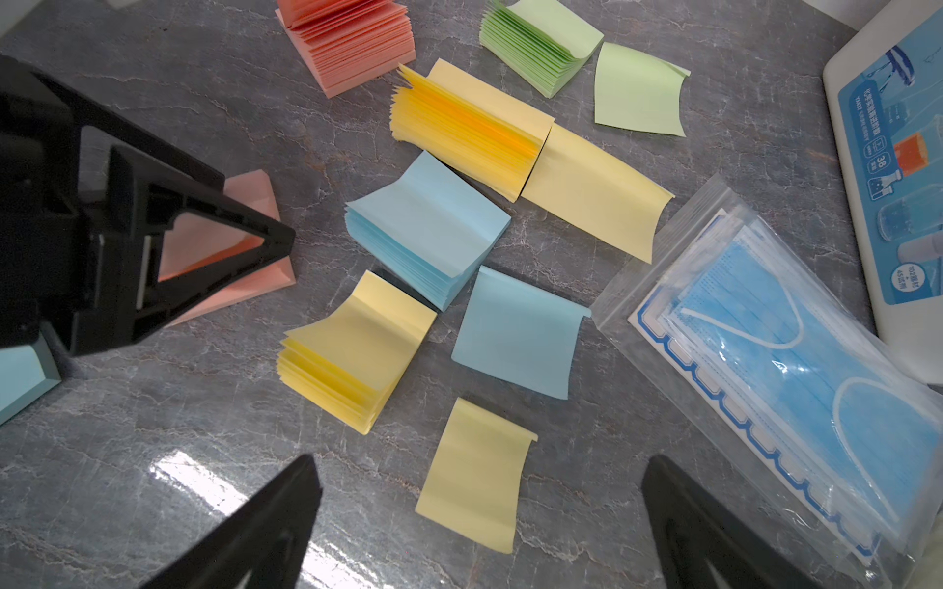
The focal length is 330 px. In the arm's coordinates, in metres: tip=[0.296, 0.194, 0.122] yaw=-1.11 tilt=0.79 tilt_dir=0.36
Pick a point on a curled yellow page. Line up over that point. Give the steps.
Curled yellow page: at (473, 481)
Where the gripper would land: (462, 438)
Error right in the picture ~ 0.006 m
Error up in the picture ~ -0.021 m
Picture right, in the arm's axes = (cos(yaw), sin(yaw)) = (cos(-1.11), sin(-1.11)) = (0.445, -0.896)
Picture up, in the arm's axes = (-sin(yaw), cos(yaw)) = (0.896, 0.445)
Move = error right * picture right + error up * picture up = 0.006 * (0.445, -0.896) + (-0.021) * (0.896, 0.445) = (-0.016, -0.015) m
Target = tip + move = (0.296, 0.194) + (-0.016, -0.015) = (0.280, 0.179) m
Distance to move = sqrt((-0.016)**2 + (-0.015)**2) = 0.022 m
Lined up before the move (within 0.02 m)? 0.022 >= 0.02, so no
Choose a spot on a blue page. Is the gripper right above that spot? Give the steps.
Blue page: at (518, 330)
Where the gripper would land: (462, 438)
Error right in the picture ~ 0.036 m
Error up in the picture ~ 0.064 m
Picture right, in the arm's axes = (cos(yaw), sin(yaw)) = (cos(-1.11), sin(-1.11)) = (0.445, -0.896)
Picture up, in the arm's axes = (-sin(yaw), cos(yaw)) = (0.896, 0.445)
Move = error right * picture right + error up * picture up = 0.036 * (0.445, -0.896) + 0.064 * (0.896, 0.445) = (0.073, -0.004) m
Target = tip + move = (0.296, 0.194) + (0.073, -0.004) = (0.369, 0.190) m
Distance to move = sqrt(0.073**2 + (-0.004)**2) = 0.073 m
Lined up (within 0.02 m)? 0.073 >= 0.02, so no
